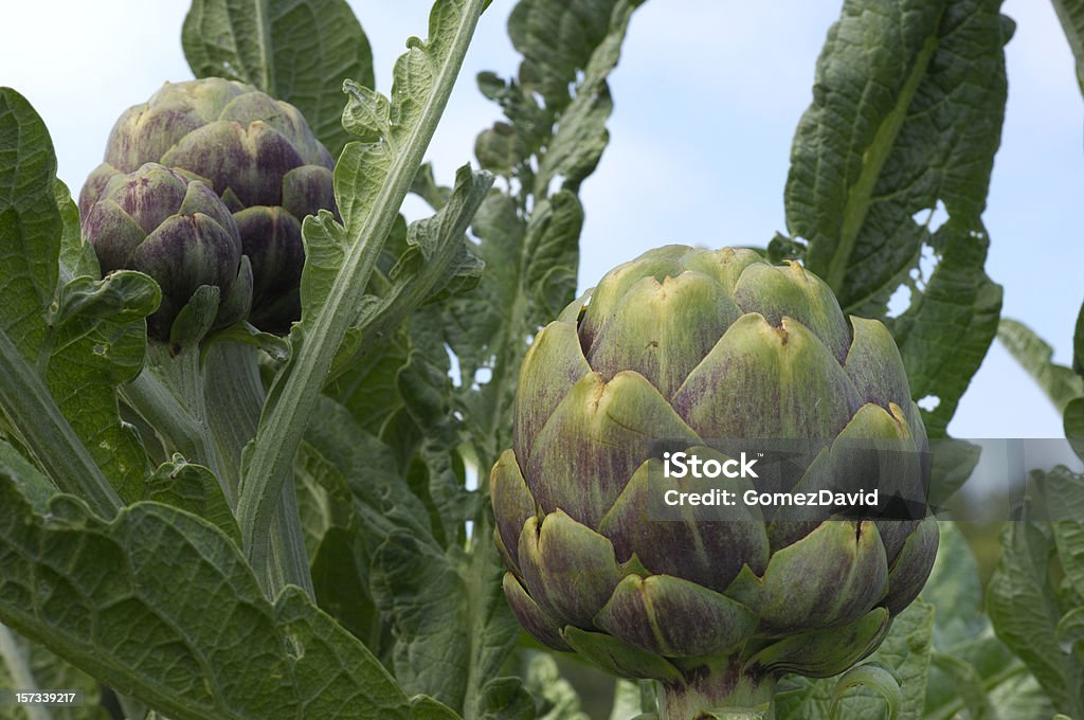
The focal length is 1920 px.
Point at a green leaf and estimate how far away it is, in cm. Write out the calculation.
Pixel: (102, 367)
Edge pixels: (100, 281), (126, 500)
Span in pixels = sqrt((126 - 100)**2 + (500 - 281)**2) = 221 px
Real span ~ 7.4 cm
Depth = focal length * real span / span in pixels = 1920 * 7.4 / 221 = 64.3 cm
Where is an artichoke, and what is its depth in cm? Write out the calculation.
Pixel: (237, 172)
Edge pixels: (155, 93), (303, 263)
Span in pixels = sqrt((303 - 155)**2 + (263 - 93)**2) = 225 px
Real span ~ 8.3 cm
Depth = focal length * real span / span in pixels = 1920 * 8.3 / 225 = 70.8 cm
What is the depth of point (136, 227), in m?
0.67
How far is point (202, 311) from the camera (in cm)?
67.4
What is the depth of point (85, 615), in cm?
58.6
